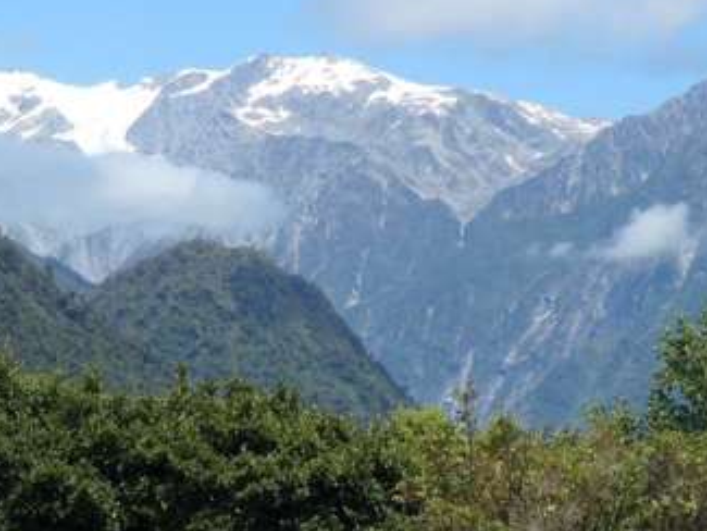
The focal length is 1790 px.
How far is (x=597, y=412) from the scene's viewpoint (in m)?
25.8

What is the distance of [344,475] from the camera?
30.3 metres

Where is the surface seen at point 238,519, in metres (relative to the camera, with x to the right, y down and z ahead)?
(-1.98, 4.35, 30.57)

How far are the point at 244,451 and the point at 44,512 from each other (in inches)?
143

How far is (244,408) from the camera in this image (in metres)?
32.1

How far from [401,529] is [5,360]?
8.83 m

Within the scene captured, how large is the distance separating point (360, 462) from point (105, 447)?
4.67 m

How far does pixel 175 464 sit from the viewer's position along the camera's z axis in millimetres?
30605

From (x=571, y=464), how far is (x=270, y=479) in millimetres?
8502

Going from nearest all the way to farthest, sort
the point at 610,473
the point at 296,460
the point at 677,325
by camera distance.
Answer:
1. the point at 610,473
2. the point at 296,460
3. the point at 677,325

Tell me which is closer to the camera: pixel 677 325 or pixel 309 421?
pixel 309 421

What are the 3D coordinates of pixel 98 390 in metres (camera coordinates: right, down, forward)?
(-4.76, 2.34, 33.31)

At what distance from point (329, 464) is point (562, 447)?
728 cm

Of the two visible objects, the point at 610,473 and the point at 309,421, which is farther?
the point at 309,421

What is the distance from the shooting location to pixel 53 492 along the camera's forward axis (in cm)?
3082

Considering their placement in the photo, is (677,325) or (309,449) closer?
(309,449)

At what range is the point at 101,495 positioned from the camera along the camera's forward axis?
100 feet

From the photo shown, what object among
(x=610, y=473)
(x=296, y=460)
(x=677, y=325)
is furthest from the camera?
(x=677, y=325)

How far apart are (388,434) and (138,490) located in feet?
15.1

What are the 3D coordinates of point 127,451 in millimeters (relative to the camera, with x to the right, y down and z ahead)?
(-3982, 3273, 31333)

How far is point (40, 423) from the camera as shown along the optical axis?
32329 mm

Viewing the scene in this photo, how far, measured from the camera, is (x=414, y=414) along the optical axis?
4924 cm

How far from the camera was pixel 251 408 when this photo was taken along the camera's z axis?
105 feet
